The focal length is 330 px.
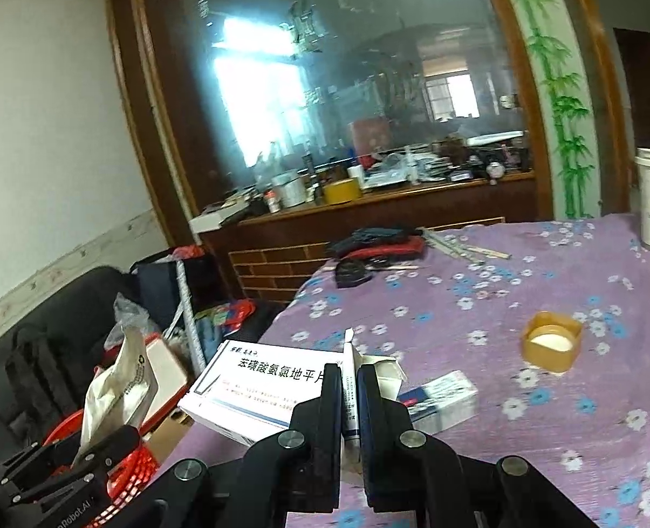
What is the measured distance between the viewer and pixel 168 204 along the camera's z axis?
143.0 cm

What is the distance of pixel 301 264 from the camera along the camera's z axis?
1.104 metres

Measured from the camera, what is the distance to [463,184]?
78.6 centimetres

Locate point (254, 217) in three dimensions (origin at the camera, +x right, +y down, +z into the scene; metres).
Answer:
(-0.248, -0.164, 1.138)

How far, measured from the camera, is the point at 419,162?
34.41 inches

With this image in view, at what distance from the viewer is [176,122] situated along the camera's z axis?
3.888 ft

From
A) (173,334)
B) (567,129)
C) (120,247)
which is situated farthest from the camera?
(120,247)

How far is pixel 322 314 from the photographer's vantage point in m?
0.538

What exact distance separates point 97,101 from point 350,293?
1.699 metres

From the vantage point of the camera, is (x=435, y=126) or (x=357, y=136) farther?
(x=357, y=136)

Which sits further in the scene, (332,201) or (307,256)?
(307,256)

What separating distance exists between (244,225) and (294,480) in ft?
3.736

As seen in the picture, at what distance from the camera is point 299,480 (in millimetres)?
63

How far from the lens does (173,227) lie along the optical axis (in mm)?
1456

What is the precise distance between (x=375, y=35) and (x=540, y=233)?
0.766 meters

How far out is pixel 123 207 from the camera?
4.788ft

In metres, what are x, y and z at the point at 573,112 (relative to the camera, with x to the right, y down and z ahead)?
(0.724, -0.471, 0.701)

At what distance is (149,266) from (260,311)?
0.475 metres

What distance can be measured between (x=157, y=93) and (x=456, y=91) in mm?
1130

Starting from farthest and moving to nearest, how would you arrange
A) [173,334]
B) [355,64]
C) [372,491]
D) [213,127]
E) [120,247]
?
[120,247]
[213,127]
[173,334]
[355,64]
[372,491]

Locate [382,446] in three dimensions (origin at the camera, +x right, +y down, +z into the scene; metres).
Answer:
(0.013, 0.043, 0.069)

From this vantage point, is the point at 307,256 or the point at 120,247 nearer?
the point at 307,256

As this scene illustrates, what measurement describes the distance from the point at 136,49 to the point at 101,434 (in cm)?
175.7
